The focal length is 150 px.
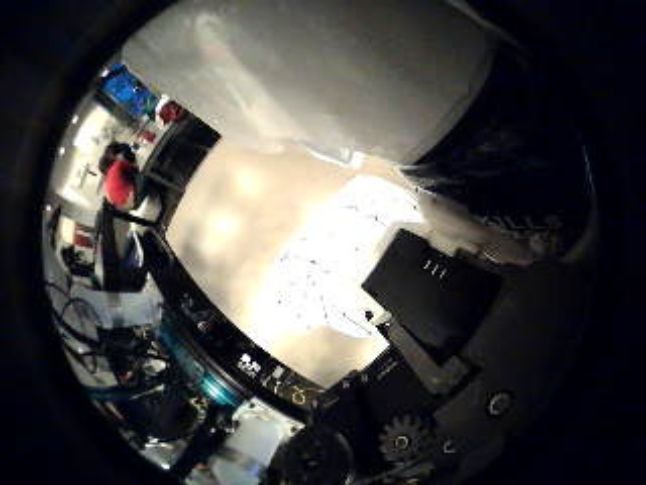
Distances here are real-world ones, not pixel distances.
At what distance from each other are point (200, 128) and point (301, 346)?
8.636 feet

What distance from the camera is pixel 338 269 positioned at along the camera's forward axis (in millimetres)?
219

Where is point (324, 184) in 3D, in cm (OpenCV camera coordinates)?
(0.4, -11.9, 32.2)

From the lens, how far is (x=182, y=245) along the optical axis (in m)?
0.36

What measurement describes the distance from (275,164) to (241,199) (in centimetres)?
12.2

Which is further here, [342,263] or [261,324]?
[261,324]

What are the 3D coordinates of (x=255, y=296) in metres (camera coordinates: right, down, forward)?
(-0.144, 0.122, 0.301)

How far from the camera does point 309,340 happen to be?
0.885 ft

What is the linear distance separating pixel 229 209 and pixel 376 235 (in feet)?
1.15

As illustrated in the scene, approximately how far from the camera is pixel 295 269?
0.725ft

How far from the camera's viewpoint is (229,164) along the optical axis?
37.9 centimetres

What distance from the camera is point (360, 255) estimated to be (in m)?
0.22

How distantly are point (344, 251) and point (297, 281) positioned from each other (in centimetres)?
8.1

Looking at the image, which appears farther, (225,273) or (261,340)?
(225,273)

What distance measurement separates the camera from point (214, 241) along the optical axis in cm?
33.9

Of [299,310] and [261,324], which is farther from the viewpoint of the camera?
[261,324]

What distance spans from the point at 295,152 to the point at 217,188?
0.24 m

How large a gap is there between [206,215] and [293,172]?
0.27 m

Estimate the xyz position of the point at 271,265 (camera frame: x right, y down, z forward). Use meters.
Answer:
(-0.106, 0.055, 0.307)

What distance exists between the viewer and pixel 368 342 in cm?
25.4

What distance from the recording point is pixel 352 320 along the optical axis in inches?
8.05
